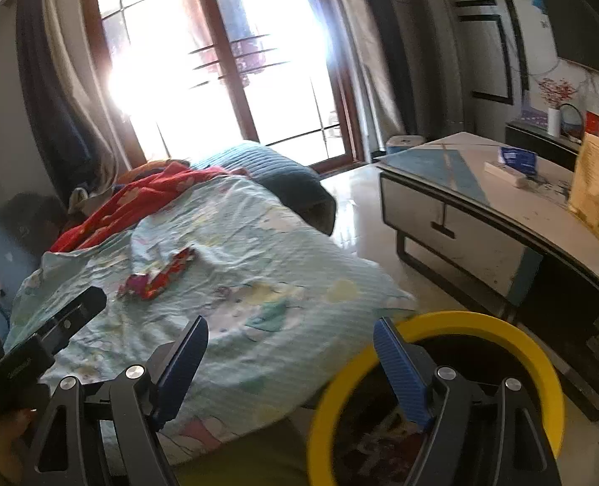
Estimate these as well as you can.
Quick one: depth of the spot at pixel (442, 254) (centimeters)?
79.8
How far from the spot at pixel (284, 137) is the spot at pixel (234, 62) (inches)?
27.9
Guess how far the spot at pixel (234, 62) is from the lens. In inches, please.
55.5
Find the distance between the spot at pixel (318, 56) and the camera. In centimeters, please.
163.5
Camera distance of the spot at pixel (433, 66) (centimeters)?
152.2
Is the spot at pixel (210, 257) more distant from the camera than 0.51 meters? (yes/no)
no
